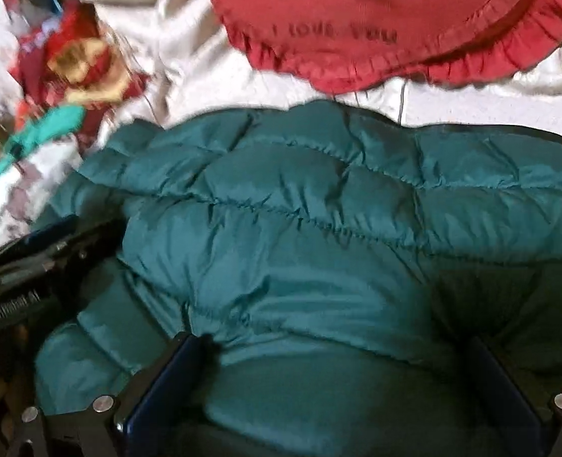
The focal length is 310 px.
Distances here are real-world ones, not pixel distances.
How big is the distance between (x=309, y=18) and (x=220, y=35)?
0.173 metres

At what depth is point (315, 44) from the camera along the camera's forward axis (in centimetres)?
28.6

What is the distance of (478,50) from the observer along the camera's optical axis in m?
0.227

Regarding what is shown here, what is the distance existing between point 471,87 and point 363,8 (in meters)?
0.136

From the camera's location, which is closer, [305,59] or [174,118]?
[305,59]

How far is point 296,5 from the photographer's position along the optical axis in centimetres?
25.7

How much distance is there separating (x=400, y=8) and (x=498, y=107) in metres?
0.133

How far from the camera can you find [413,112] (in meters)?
0.251

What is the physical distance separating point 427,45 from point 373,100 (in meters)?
0.081

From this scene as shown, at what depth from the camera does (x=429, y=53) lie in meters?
0.244

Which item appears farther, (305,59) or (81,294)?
(305,59)

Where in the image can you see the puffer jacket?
(326,218)

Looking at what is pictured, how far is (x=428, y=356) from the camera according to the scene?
9.9 cm

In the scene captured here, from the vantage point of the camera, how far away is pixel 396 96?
0.268m

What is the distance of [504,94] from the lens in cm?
23.4

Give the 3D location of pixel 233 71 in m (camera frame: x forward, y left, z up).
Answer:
(0.385, 0.071, 0.213)

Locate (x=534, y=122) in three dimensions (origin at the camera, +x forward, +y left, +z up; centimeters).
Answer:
(19.8, -22.2, 10.2)

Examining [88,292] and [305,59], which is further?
[305,59]
